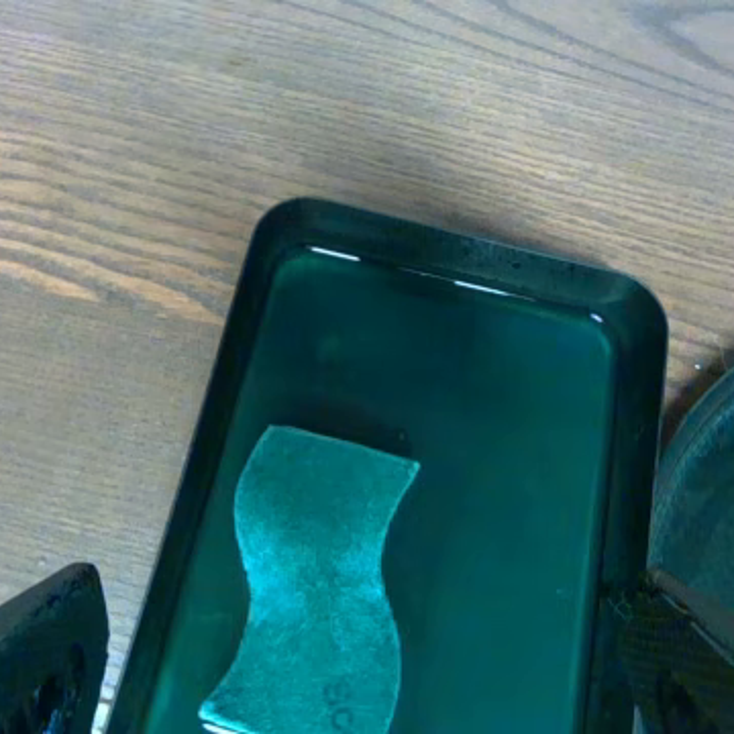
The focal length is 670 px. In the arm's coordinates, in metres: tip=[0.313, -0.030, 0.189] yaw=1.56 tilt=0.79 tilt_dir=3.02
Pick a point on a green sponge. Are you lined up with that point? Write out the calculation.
Green sponge: at (310, 582)
Spot straight below the gripper: (311, 594)
Offset right in the picture ≈ -0.001 m
Offset up in the picture ≈ 0.005 m
Picture right, in the arm's axes = (cos(yaw), sin(yaw)) = (cos(1.56), sin(1.56)) = (0.011, 1.000)
Picture up, in the arm's axes = (-sin(yaw), cos(yaw)) = (-1.000, 0.011)
Move = offset right × picture right + offset up × picture up = -0.001 × (0.011, 1.000) + 0.005 × (-1.000, 0.011) = (-0.005, -0.001) m
Goal = tip + move = (0.313, -0.030) + (-0.005, -0.001) = (0.308, -0.031) m
Distance to move = √((-0.005)² + (-0.001)²) = 0.005 m
Lined up (within 0.02 m)? 0.005 < 0.02, so yes
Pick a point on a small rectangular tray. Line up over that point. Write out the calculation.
Small rectangular tray: at (527, 286)
Spot straight below the gripper: (311, 594)
Offset right in the picture ≈ 0.099 m
Offset up in the picture ≈ 0.144 m
Picture right, in the arm's axes = (cos(yaw), sin(yaw)) = (cos(1.56), sin(1.56)) = (0.011, 1.000)
Picture up, in the arm's axes = (-sin(yaw), cos(yaw)) = (-1.000, 0.011)
Move = offset right × picture right + offset up × picture up = 0.099 × (0.011, 1.000) + 0.144 × (-1.000, 0.011) = (-0.143, 0.101) m
Goal = tip + move = (0.313, -0.030) + (-0.143, 0.101) = (0.170, 0.071) m
Distance to move = √((-0.143)² + 0.101²) = 0.175 m
Lined up already (within 0.02 m)? 0.175 ≥ 0.02, so no
